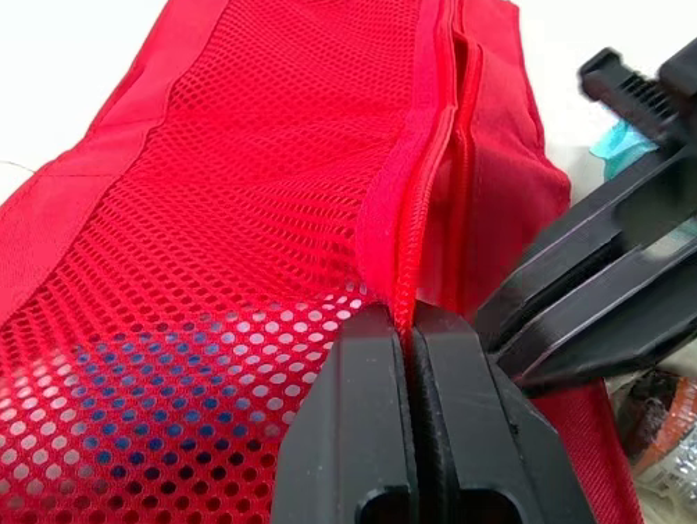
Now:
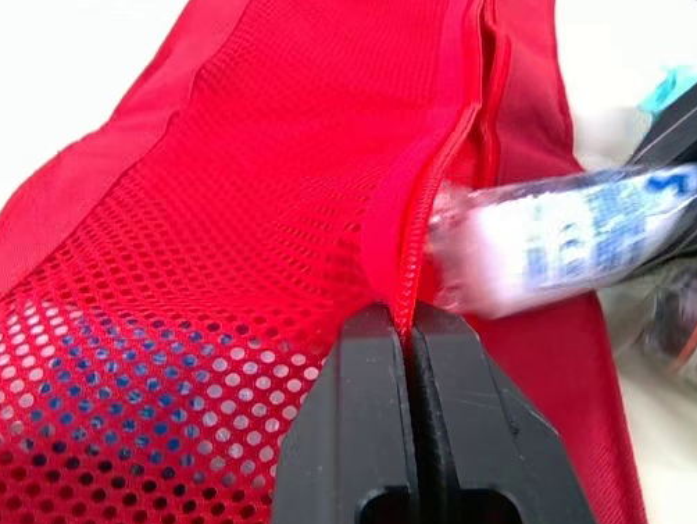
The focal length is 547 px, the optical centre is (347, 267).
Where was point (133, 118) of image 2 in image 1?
[110, 136]
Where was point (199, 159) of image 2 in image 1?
[179, 177]
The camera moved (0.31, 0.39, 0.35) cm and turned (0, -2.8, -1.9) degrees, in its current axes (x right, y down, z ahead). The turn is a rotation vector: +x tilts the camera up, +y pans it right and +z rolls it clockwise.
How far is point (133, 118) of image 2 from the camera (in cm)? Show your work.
In image 1: (110, 136)
Lens distortion: small
Corrected for the turn = (110, 136) rotated by (0, 2.8, 1.9) degrees = (145, 131)
Disparity in y = 131 - 118 = 13 px
Pixels from centre = 131 - 267 = -136 px
Depth = (focal length * move down - pixels from centre * move ahead) / disparity = (547 * 0.39 - (-136) * 0.35) / 13 = (213.33 - (-47.6)) / 13 = 260.93 / 13 = 20.1 cm
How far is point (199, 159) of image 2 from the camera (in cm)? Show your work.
In image 1: (179, 177)
Lens distortion: small
Corrected for the turn = (179, 177) rotated by (0, 2.8, 1.9) degrees = (211, 173)
Disparity in y = 173 - 159 = 14 px
Pixels from centre = 173 - 267 = -94 px
Depth = (focal length * move down - pixels from centre * move ahead) / disparity = (547 * 0.39 - (-94) * 0.35) / 14 = (213.33 - (-32.9)) / 14 = 246.23 / 14 = 17.6 cm
